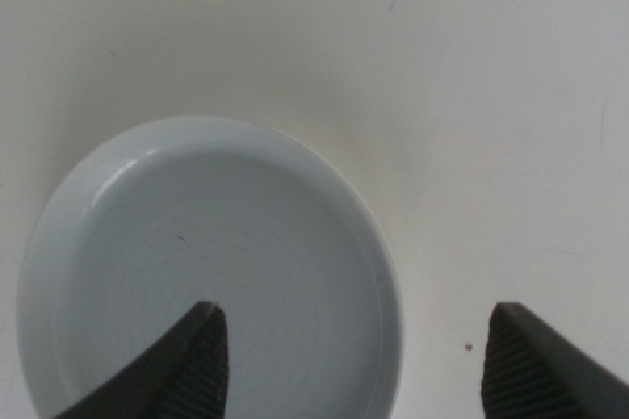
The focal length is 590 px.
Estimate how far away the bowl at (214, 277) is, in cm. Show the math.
Real span ≈ 16.5 cm
Opposite edges: (20, 269), (391, 269)
Span in pixels = 391 - 20 = 371 px
Distance from the camera = focal length × real span / span in pixels = 590 × 16.5 / 371 = 26.2 cm
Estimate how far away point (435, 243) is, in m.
0.263
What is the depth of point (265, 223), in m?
0.265
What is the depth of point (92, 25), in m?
0.302
